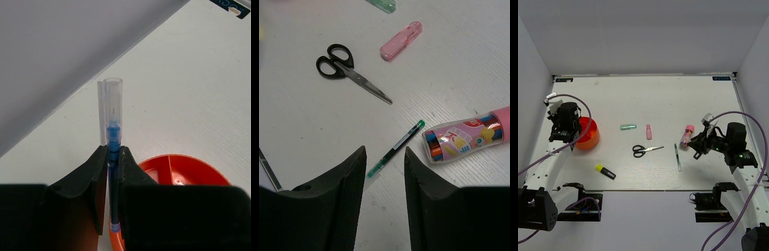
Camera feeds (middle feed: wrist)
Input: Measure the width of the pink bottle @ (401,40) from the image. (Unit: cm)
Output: 2.6 centimeters.
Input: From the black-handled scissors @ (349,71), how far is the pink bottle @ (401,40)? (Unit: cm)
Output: 10.1 centimeters.
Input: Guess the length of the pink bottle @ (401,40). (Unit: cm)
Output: 8.8 centimeters.
